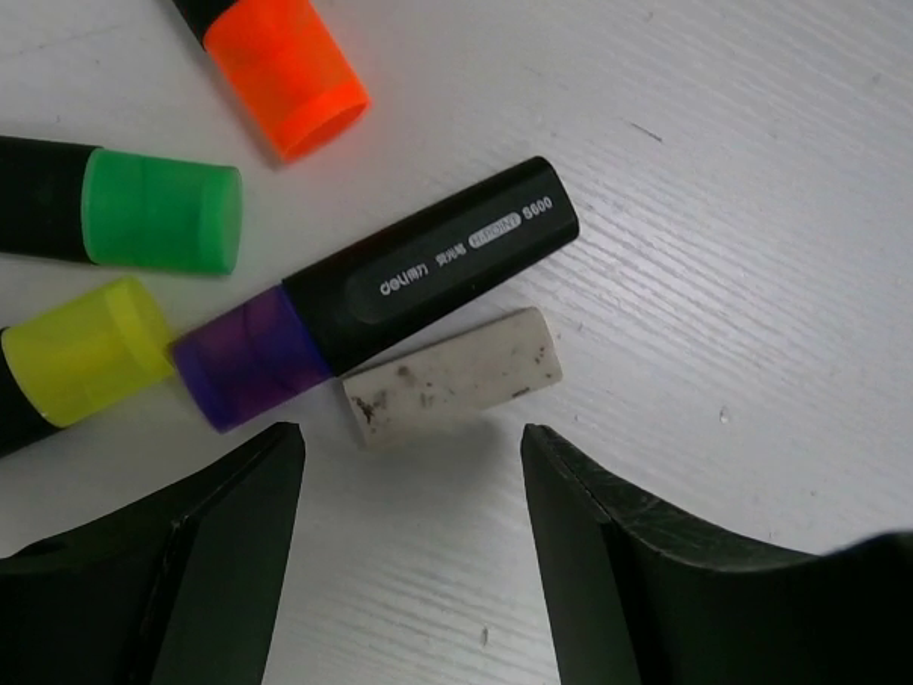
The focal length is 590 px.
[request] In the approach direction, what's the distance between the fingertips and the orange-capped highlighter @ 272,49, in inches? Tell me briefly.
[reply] Still 2.4 in.
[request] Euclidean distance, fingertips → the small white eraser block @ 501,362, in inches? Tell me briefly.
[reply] 1.2 in in a straight line.
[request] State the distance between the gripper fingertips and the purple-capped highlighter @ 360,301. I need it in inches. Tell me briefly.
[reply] About 1.4 in.
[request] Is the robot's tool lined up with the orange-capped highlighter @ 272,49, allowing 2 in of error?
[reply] no
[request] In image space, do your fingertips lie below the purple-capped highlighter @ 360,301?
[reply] Yes.
